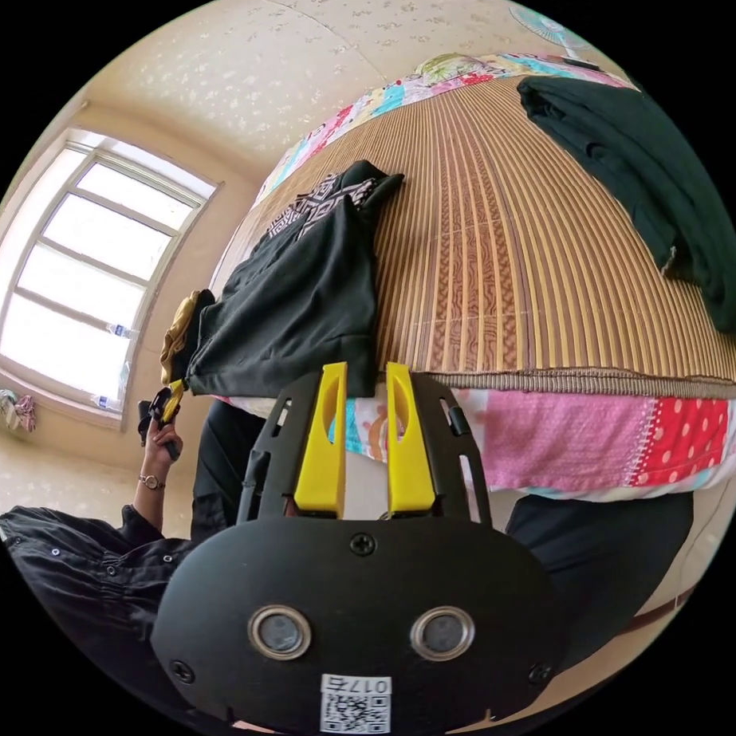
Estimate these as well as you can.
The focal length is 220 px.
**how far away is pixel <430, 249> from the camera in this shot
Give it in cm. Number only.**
22.1

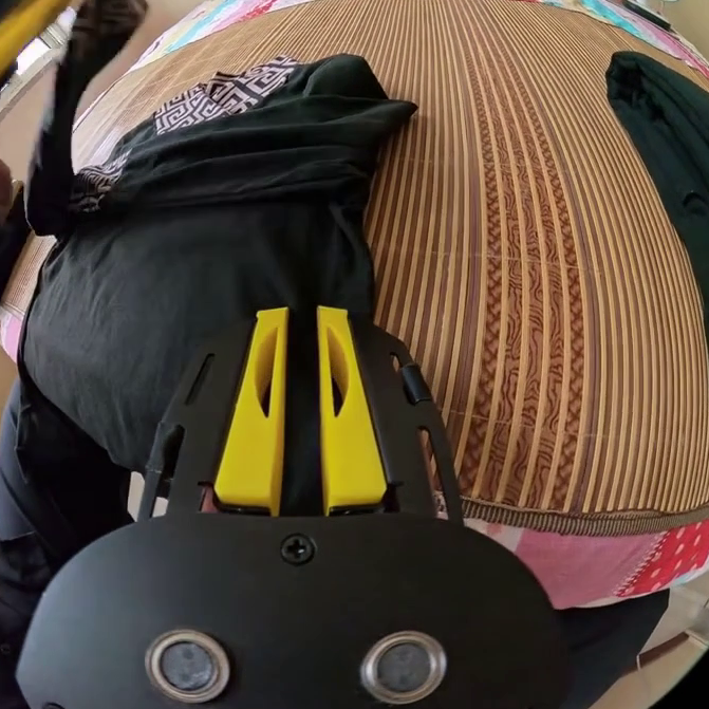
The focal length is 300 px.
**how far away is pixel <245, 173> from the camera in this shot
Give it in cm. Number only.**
22.4

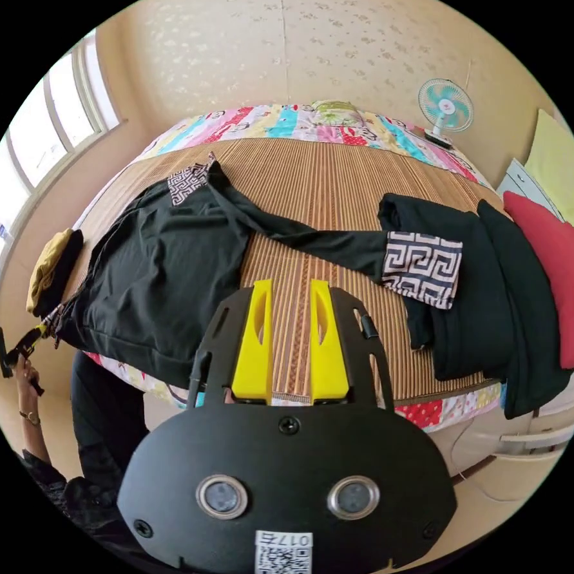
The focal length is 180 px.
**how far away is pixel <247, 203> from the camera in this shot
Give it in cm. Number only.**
39.3

